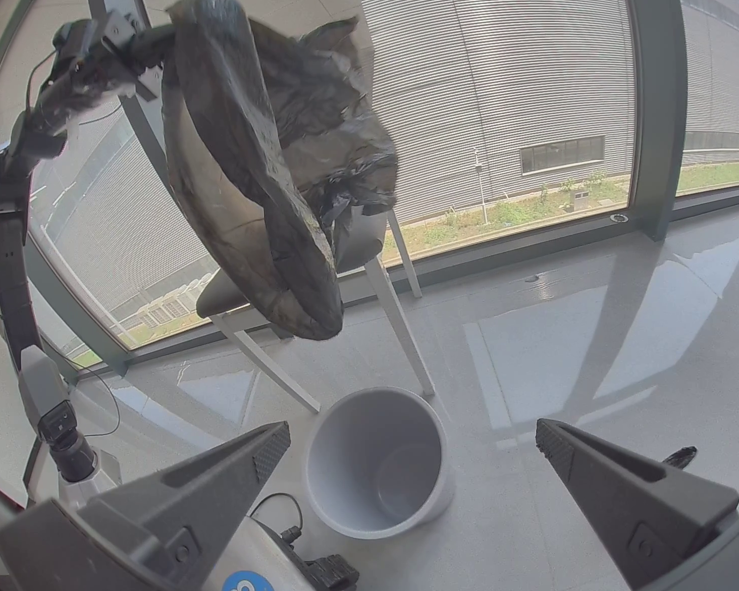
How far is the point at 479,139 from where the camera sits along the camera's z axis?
67.0 cm

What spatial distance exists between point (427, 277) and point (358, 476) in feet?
2.101

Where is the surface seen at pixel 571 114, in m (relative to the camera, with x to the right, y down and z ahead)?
(0.614, -0.581, 0.563)

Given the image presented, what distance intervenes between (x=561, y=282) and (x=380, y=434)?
0.699 metres

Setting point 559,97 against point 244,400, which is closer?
point 559,97

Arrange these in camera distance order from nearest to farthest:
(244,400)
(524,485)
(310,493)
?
(310,493)
(524,485)
(244,400)

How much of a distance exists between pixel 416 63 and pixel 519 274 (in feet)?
2.377

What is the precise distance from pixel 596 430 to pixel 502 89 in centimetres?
91.9

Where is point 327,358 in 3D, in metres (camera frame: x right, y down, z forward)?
(-0.140, 0.205, 0.851)

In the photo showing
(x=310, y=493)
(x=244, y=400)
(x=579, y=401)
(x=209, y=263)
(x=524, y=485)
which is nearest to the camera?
(x=310, y=493)

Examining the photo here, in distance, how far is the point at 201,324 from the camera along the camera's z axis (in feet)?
3.987

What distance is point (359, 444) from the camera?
47.3 centimetres

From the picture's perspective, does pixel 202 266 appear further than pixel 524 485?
Yes

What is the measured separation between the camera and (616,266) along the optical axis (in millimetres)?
632

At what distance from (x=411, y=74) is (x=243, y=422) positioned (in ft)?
3.802

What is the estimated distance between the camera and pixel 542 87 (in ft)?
1.757

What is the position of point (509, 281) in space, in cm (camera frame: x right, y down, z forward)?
(46.2, -4.7, 78.6)

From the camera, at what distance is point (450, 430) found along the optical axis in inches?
21.30

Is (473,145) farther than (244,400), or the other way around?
(244,400)

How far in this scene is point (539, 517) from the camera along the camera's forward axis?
1.078ft

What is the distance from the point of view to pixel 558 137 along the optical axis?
24.42 inches

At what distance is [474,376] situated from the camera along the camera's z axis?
0.608m

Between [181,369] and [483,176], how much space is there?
5.027 feet
